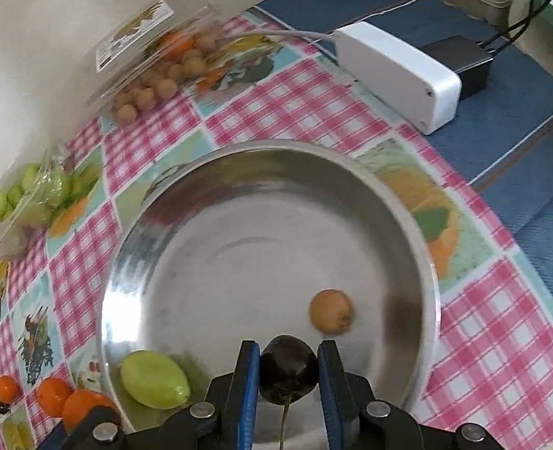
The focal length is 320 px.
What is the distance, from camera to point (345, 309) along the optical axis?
170mm

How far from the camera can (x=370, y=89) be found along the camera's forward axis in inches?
9.75

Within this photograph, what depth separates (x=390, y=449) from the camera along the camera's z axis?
56mm

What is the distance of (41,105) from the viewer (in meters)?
0.35

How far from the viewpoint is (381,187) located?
17.5cm

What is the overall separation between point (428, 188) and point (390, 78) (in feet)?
0.29

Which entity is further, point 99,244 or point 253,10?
point 253,10

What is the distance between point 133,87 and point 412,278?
33.0cm

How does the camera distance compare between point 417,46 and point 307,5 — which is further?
point 307,5

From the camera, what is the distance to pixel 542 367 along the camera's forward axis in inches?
5.00

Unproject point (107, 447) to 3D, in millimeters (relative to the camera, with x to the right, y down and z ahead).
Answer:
(-43, 53, 55)

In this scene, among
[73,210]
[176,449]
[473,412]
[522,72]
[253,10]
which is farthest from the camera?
[253,10]

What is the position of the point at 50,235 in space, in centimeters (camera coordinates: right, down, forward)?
(-28.5, 0.2, 32.6)

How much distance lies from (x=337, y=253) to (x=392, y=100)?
5.28 inches

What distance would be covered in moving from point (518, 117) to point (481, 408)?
22.7cm

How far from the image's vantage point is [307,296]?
7.85 inches

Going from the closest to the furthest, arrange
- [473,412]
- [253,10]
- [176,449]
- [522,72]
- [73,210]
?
[176,449]
[473,412]
[522,72]
[73,210]
[253,10]

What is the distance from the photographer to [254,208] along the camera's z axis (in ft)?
0.77

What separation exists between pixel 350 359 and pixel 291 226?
0.10 meters

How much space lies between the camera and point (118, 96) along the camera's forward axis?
294mm

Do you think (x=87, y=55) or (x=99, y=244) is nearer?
(x=99, y=244)

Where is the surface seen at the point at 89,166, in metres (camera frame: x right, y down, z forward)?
(-0.240, -0.083, 0.355)

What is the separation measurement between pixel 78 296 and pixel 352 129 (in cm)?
30.2
